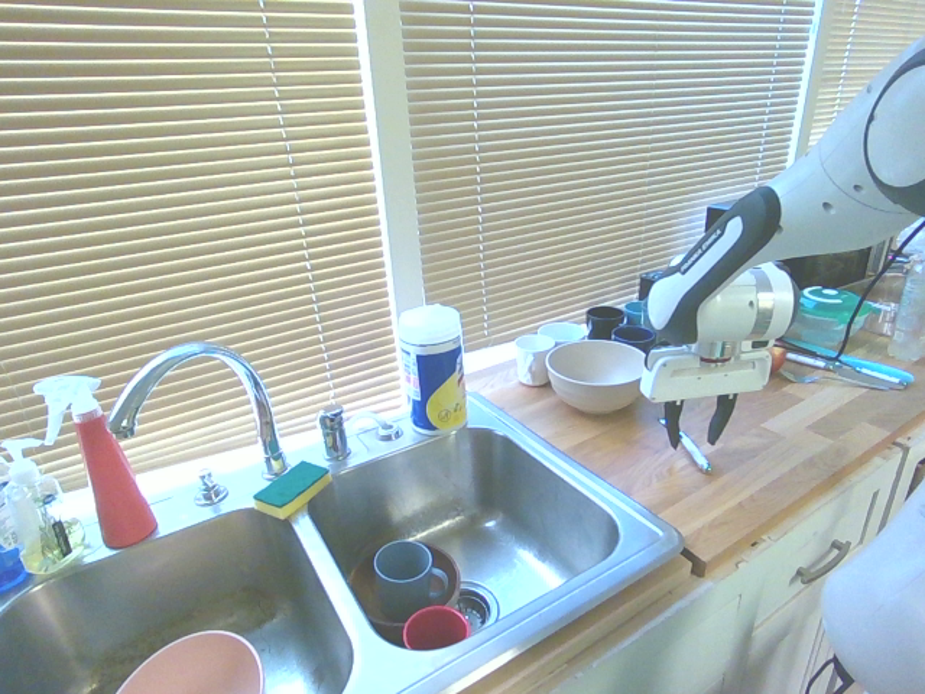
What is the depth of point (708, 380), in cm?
85.3
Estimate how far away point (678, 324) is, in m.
0.687
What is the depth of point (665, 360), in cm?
82.6
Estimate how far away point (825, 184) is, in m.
0.495
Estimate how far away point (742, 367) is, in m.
0.858
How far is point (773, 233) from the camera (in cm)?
54.1
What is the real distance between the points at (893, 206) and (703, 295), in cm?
20.2
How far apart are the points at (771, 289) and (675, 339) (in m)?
0.124
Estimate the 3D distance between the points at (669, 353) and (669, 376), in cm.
3.5
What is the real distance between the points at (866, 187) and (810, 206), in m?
0.051
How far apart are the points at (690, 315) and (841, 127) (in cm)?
25.6
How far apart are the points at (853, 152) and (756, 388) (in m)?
0.490
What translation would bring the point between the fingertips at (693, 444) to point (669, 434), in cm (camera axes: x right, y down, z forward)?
-4.5, -1.9, -2.0
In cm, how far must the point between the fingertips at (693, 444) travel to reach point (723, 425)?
5.5
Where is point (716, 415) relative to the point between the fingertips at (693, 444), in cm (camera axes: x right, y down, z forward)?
3.3, -4.8, -1.1
